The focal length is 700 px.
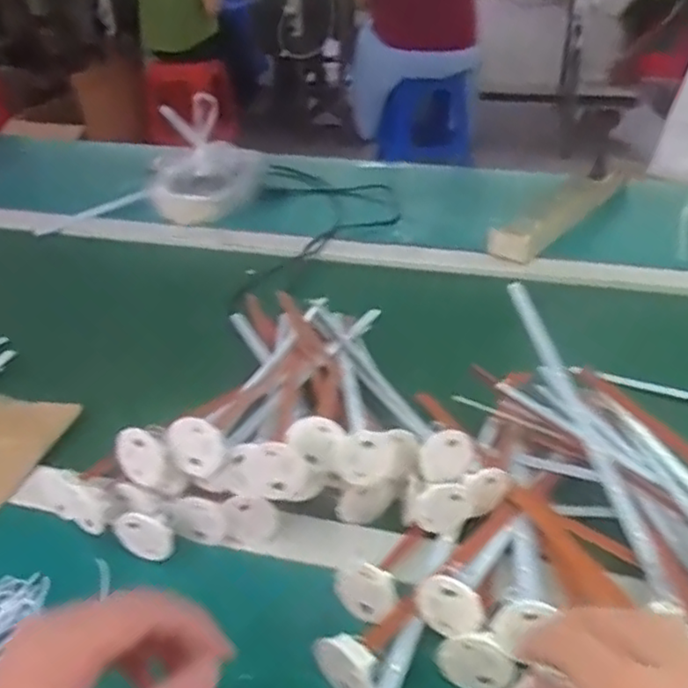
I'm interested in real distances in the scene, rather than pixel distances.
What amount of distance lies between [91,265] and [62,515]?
448mm

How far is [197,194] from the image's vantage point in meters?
0.937

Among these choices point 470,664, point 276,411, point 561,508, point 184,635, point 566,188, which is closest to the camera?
point 184,635

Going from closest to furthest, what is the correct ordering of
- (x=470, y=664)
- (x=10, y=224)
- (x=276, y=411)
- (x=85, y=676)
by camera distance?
(x=85, y=676)
(x=470, y=664)
(x=276, y=411)
(x=10, y=224)

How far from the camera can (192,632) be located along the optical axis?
0.317 m

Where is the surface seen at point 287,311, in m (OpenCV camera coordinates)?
(-0.058, -0.033, 0.714)

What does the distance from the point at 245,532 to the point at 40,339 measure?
1.645 feet

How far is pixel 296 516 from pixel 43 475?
20.2 cm

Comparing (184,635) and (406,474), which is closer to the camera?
(184,635)

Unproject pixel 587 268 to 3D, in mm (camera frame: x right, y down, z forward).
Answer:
(274, -85, 791)

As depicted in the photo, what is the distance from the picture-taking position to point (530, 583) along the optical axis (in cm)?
41.8

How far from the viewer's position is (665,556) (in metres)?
0.417

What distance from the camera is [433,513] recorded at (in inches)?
18.47

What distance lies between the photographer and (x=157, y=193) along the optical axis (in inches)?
37.14

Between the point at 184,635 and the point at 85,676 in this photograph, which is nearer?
the point at 85,676

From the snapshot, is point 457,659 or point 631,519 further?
point 631,519

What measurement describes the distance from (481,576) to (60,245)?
72.6 centimetres

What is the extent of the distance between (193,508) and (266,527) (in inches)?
1.99

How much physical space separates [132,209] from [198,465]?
0.662 meters

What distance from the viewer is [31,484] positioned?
0.530 m

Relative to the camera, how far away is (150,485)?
473mm

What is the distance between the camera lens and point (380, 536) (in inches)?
19.09

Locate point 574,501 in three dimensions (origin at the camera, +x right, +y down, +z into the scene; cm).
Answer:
(16.2, 11.0, 49.3)
